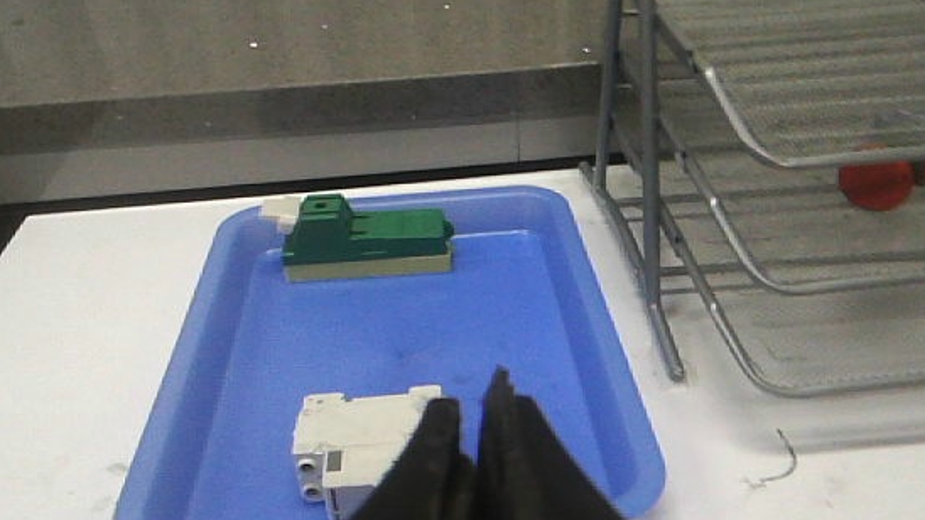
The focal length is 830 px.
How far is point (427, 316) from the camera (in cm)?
55.1
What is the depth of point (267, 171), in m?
0.71
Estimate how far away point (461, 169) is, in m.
0.72
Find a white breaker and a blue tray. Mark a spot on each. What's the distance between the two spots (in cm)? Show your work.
White breaker: pixel (350, 439), depth ~ 40.8 cm
Blue tray: pixel (210, 492), depth ~ 42.9 cm
Difference in the image plane ~ 8.1 cm
Depth difference = 42.9 - 40.8 = 2.1 cm
Distance = sqrt(difference in the image plane**2 + depth difference**2) = sqrt(8.1**2 + 2.1**2) = 8.4 cm
